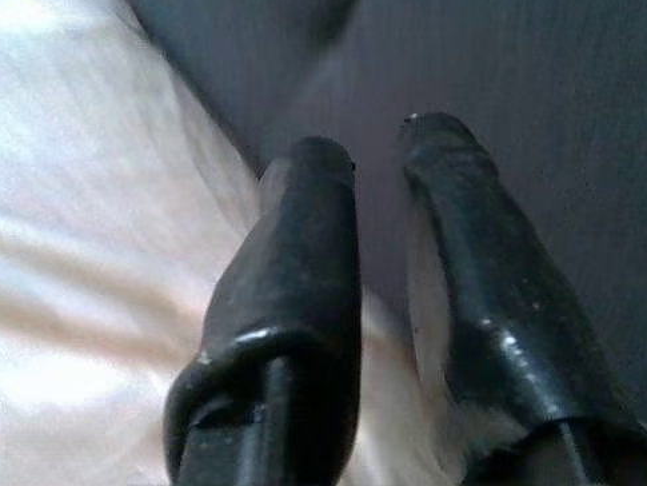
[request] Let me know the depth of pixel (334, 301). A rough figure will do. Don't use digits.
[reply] Six centimetres.
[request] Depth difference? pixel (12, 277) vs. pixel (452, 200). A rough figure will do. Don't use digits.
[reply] Eleven centimetres.
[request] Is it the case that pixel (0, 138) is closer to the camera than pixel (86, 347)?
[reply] Nope.
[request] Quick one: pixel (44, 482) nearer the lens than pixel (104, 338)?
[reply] Yep.
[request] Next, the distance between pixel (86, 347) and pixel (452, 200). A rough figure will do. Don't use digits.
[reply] Fifteen centimetres.
